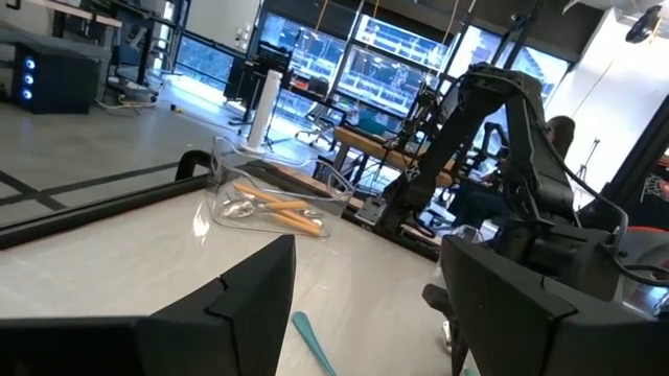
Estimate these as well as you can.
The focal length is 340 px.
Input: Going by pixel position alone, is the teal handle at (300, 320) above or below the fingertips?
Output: below
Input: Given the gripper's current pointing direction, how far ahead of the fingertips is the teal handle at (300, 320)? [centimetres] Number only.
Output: 24.4
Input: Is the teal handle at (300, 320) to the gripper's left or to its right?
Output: left
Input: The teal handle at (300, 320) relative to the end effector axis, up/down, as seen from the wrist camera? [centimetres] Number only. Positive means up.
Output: -23.9
